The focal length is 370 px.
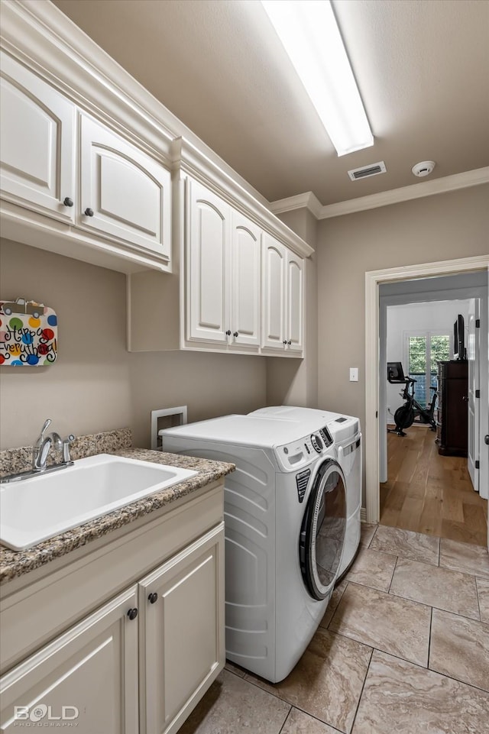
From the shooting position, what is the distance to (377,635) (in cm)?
178

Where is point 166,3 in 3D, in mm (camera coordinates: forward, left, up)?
(1313, 275, 1292)

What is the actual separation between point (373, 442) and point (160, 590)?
2.17 metres

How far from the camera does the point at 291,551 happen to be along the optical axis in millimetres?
1475

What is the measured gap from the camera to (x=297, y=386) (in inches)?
114

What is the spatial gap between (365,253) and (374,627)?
2.46m

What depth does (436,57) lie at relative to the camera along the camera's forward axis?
62.2 inches

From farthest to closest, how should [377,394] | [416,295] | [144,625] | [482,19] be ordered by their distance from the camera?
[416,295]
[377,394]
[482,19]
[144,625]

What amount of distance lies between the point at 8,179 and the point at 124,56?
96cm

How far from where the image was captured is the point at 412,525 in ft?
9.68

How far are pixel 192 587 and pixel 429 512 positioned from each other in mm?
2719

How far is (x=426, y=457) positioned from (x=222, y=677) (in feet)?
14.7

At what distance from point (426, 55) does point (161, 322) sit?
161cm

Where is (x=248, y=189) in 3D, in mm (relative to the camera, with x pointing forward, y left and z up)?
(2613, -30, 1258)

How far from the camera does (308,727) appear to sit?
1.33m

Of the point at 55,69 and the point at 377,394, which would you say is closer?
the point at 55,69

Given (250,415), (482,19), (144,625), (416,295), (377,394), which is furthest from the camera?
(416,295)

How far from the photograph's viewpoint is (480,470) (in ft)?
11.2

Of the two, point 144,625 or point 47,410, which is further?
point 47,410

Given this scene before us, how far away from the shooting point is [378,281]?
2871mm

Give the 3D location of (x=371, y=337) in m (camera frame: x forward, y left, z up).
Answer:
(2.87, -0.99, 0.23)

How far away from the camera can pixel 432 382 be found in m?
7.87

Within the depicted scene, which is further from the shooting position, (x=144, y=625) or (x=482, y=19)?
(x=482, y=19)
